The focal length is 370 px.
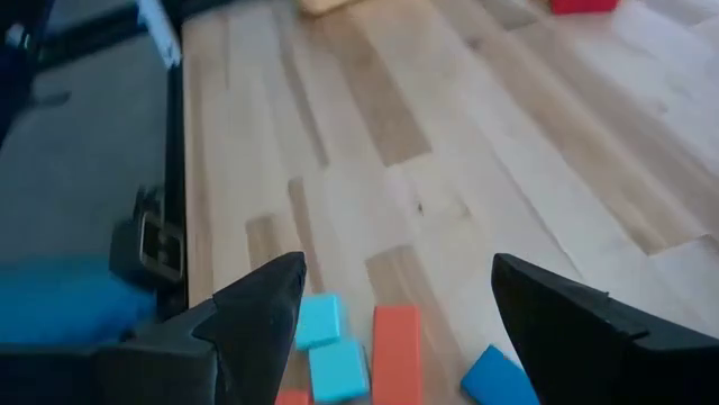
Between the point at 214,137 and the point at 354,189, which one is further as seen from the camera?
the point at 214,137

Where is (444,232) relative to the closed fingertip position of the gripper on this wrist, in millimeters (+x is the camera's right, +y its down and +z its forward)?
(50, 3, 168)

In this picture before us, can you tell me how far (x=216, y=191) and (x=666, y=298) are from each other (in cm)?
36.0

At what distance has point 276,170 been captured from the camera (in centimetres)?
34.9

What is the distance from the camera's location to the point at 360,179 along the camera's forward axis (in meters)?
0.32

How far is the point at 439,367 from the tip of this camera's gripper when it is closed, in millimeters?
149

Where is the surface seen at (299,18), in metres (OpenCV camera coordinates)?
(-0.089, -0.255, 0.497)

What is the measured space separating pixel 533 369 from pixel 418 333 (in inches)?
5.82

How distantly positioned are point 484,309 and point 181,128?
375 mm

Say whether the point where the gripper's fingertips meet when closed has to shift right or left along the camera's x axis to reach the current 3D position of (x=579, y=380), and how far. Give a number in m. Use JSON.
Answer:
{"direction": "right", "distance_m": 0.030}

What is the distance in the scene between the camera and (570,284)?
8.1 centimetres

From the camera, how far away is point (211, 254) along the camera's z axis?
1.019 feet

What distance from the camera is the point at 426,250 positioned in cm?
27.2

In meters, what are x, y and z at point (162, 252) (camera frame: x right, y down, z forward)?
(-0.155, 0.037, 0.278)

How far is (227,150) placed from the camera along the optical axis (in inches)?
14.96

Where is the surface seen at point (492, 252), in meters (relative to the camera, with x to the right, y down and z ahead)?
(0.092, 0.034, 0.261)

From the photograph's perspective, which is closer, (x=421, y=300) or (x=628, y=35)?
(x=421, y=300)

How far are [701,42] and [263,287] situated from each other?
1.459 ft

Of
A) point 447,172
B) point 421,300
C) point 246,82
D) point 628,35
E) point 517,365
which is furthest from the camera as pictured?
point 246,82

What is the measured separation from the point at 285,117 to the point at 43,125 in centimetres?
36.8

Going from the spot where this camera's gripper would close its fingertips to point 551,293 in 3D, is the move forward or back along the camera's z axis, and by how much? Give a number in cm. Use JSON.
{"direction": "back", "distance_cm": 3.3}

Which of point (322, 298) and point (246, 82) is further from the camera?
point (246, 82)

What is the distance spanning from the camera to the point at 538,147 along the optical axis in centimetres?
30.1

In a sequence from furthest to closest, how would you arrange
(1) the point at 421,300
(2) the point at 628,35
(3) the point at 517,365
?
(2) the point at 628,35, (1) the point at 421,300, (3) the point at 517,365

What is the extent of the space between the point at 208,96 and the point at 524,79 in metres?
0.36

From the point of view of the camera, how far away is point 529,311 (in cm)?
8.4

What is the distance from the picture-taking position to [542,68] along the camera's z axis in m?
0.35
